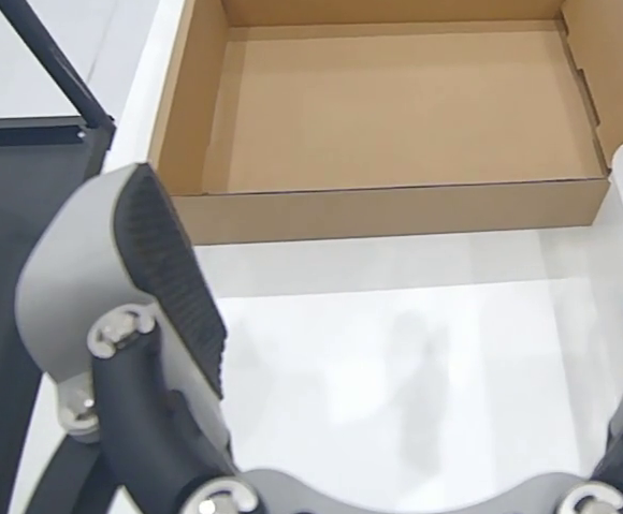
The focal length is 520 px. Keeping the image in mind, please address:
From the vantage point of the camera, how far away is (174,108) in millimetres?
311

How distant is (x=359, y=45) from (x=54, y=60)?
30.8 cm

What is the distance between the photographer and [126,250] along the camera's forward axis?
0.310 ft

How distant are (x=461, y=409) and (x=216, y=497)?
0.242 m

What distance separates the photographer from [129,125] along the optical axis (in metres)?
0.386

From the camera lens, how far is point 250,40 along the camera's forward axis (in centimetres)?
41.2

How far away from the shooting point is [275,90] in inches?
15.34

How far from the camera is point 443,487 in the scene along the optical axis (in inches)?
10.77

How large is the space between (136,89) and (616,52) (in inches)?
14.07

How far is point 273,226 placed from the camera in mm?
313

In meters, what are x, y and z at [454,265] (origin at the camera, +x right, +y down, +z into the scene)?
(0.089, 0.006, 0.316)

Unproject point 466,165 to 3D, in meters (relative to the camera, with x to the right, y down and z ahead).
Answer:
(0.109, -0.064, 0.351)

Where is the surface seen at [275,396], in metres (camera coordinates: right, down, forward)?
(-0.019, 0.076, 0.299)

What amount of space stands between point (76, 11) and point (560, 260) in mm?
1318

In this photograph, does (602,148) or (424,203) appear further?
(602,148)

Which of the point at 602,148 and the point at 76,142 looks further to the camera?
the point at 76,142

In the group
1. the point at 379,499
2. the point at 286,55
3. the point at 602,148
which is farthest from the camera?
the point at 286,55

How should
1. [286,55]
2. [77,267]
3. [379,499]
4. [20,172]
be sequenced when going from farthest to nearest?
[20,172], [286,55], [379,499], [77,267]

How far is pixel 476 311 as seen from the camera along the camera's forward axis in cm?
30.4

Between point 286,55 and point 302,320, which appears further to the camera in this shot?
point 286,55

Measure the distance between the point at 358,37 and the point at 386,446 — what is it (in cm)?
30.9

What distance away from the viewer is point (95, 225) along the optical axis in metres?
0.095

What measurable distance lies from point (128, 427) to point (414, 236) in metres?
0.263
